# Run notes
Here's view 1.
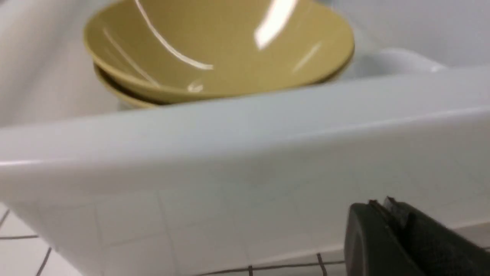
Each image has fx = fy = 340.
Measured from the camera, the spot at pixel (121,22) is thirty-three centimetres away.
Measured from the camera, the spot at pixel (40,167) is twelve centimetres away.
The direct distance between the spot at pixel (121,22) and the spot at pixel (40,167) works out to twenty-four centimetres.
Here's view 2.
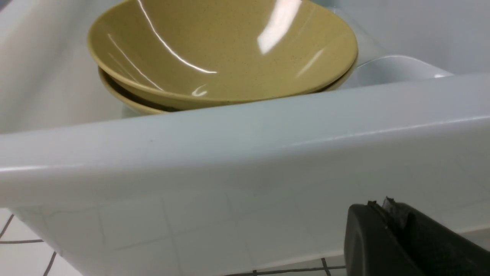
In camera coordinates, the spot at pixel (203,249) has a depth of eighteen centimetres.
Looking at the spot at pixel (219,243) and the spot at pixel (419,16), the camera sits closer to the spot at pixel (219,243).
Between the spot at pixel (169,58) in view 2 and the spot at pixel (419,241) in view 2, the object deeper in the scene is the spot at pixel (169,58) in view 2.
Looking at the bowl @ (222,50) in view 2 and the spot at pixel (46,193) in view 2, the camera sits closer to the spot at pixel (46,193) in view 2.
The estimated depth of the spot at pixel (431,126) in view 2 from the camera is thirteen centimetres.
